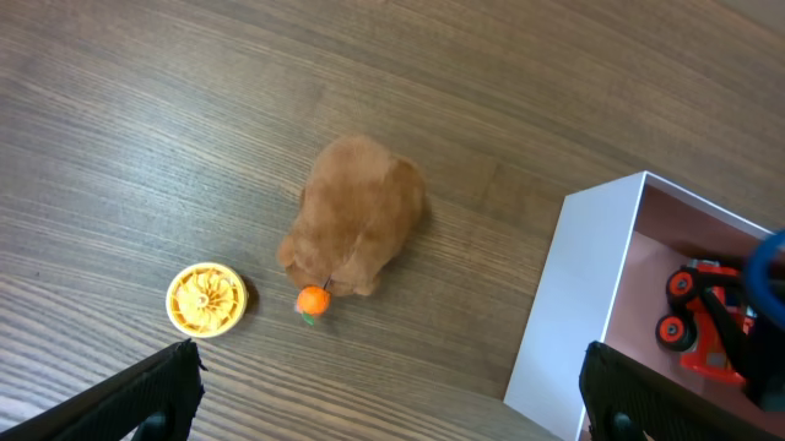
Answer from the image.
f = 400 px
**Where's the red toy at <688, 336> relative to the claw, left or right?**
Right

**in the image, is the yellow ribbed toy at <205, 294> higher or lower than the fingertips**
Higher

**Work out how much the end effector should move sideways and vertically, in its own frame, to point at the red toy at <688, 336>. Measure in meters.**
Right by 0.250 meters; down by 0.162 meters

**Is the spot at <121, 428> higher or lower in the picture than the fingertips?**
Lower

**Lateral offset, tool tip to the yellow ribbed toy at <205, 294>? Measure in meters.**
Left by 0.124 meters

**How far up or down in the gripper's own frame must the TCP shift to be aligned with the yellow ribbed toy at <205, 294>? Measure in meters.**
Down by 0.087 meters

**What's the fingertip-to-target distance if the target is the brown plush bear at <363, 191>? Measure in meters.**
About 0.152 meters

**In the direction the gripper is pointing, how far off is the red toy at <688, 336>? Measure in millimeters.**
About 187 millimeters

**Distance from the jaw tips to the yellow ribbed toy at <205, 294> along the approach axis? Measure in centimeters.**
About 14.4 centimeters

